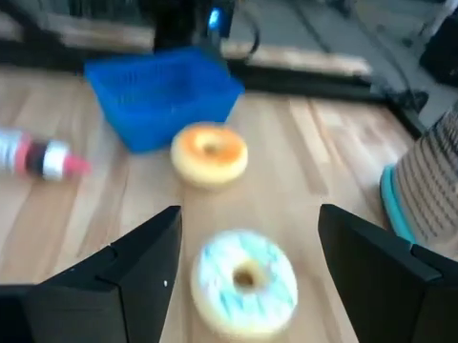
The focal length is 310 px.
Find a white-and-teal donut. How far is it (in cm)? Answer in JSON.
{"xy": [243, 277], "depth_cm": 24.0}
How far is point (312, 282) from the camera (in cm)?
26.9
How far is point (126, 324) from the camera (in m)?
0.060
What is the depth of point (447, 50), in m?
2.758
